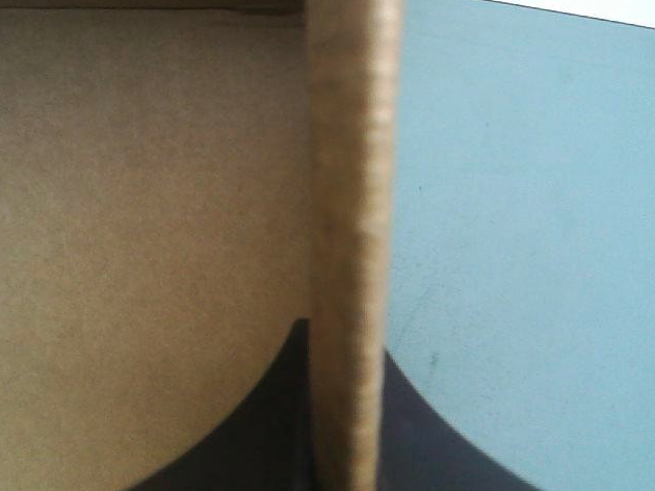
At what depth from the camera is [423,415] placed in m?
0.082

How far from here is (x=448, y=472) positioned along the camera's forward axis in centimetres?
6.5

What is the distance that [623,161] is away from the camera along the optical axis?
0.448 meters

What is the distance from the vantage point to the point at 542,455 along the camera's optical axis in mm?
387

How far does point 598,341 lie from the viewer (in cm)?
40.7

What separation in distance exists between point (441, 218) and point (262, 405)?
0.376 meters

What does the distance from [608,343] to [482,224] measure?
0.131 meters

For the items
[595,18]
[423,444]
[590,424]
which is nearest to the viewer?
[423,444]

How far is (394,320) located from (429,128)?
17.8 centimetres

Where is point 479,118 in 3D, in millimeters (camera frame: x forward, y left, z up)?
(465, -139, 116)

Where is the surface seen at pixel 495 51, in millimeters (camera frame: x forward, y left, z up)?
(484, -160, 185)

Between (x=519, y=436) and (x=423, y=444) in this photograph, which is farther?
(x=519, y=436)

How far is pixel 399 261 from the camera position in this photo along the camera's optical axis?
16.98 inches

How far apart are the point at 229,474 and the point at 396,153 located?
417 millimetres

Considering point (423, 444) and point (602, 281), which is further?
point (602, 281)

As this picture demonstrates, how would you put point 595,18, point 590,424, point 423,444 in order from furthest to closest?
1. point 595,18
2. point 590,424
3. point 423,444

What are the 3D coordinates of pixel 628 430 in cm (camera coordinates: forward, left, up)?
(38.9, -22.2, -13.6)

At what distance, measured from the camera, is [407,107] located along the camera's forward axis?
1.545ft

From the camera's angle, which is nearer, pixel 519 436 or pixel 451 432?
pixel 451 432

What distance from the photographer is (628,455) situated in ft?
1.262

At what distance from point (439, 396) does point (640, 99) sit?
1.061 feet

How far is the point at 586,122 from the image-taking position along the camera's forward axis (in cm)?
45.9

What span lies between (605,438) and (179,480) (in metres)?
0.411
